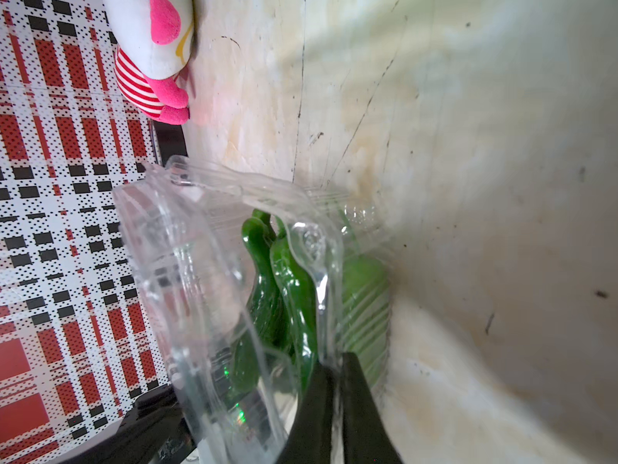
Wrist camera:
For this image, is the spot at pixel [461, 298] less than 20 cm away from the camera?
Yes.

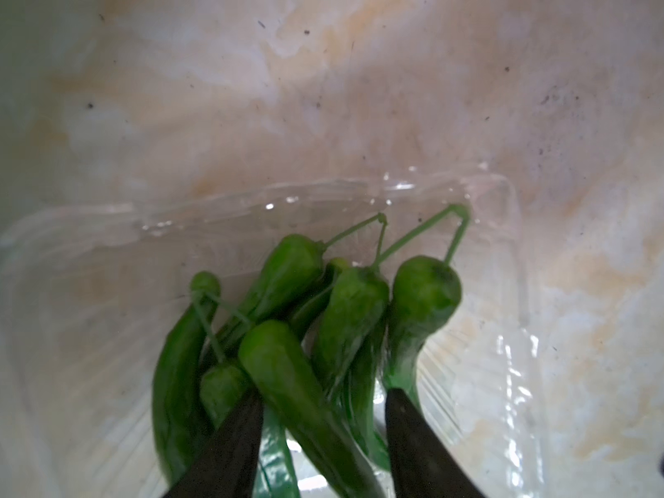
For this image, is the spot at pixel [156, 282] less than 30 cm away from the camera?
Yes.

